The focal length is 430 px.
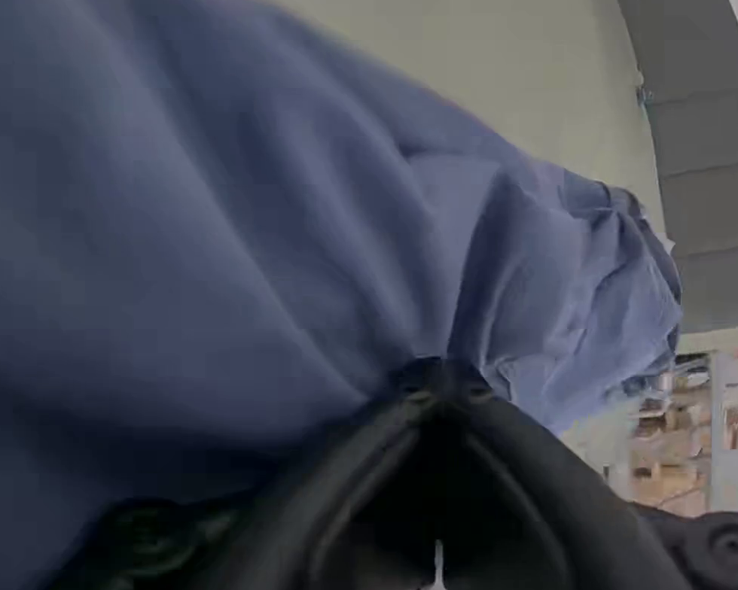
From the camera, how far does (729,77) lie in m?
0.556

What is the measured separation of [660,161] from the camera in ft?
2.245

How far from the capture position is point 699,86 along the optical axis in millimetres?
600

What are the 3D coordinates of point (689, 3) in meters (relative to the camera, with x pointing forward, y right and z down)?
(0.568, 0.672, -0.589)

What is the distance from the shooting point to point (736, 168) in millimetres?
588

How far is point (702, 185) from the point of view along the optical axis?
2.095ft

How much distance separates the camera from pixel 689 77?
23.97 inches

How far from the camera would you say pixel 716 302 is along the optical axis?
64.7cm

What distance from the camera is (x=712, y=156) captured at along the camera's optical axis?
0.615 meters

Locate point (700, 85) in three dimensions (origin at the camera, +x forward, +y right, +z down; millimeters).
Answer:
(598, 662, -390)

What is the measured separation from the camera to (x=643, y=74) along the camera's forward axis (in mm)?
669

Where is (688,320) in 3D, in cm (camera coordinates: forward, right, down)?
(68.7, 61.5, 8.7)
